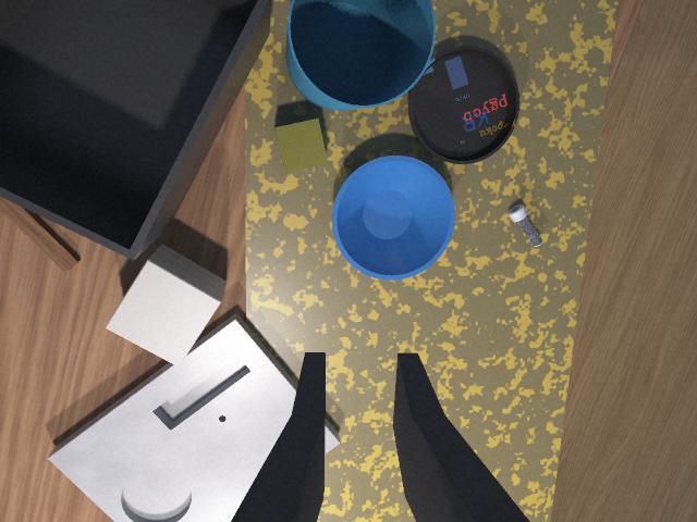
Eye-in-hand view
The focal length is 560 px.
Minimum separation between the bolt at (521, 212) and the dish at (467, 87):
0.046 m
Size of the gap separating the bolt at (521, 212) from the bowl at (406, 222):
0.052 m
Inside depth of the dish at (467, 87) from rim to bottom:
0.010 m
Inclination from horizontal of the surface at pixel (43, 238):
1°
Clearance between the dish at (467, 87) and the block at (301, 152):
0.063 m
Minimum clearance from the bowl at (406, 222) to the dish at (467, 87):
0.015 m
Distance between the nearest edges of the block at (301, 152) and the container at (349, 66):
0.008 m
